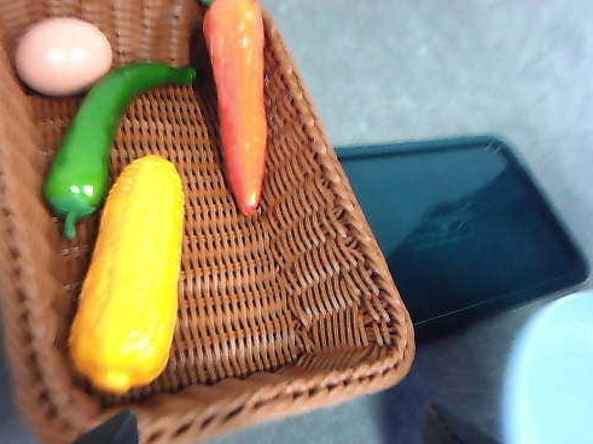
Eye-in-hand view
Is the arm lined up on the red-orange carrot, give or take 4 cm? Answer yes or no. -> no
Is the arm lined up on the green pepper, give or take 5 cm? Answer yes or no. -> no
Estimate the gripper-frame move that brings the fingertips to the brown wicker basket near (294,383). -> Move 0.4 cm to the right, 6.0 cm down and 12.1 cm forward.
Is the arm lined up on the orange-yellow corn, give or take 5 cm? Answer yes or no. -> no
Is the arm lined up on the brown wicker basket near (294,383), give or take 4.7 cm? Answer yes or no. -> no
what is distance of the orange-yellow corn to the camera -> I'd estimate 26.1 cm.
